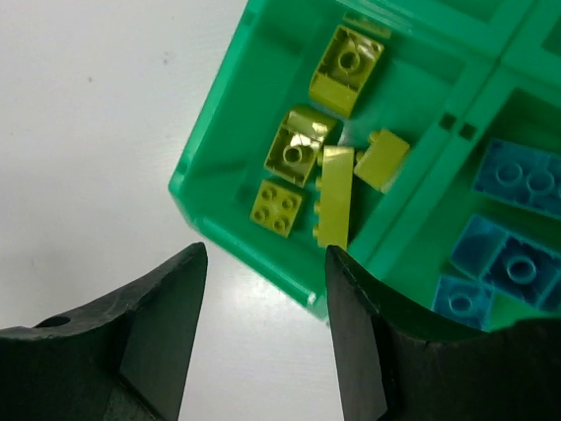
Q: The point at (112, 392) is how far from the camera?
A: 2.7 inches
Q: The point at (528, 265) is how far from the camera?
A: 8.0 inches
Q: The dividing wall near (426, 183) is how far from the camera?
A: 7.0 inches
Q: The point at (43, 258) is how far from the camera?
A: 15.5 inches
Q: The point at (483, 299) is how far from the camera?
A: 9.0 inches
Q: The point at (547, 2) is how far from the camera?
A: 5.7 inches
